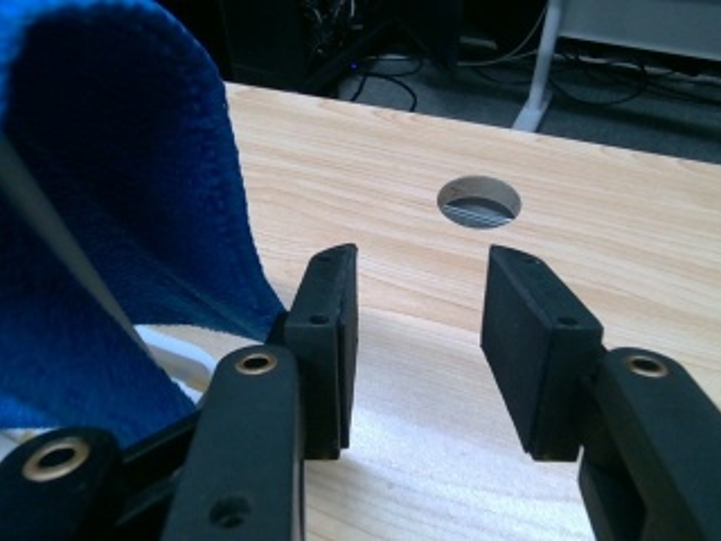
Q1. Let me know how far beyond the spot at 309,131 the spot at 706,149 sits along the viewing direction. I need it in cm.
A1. 97.2

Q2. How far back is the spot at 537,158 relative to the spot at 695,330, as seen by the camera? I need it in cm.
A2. 9.6

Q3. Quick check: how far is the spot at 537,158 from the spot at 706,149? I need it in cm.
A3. 135.7

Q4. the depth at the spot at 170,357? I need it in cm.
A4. 21.8

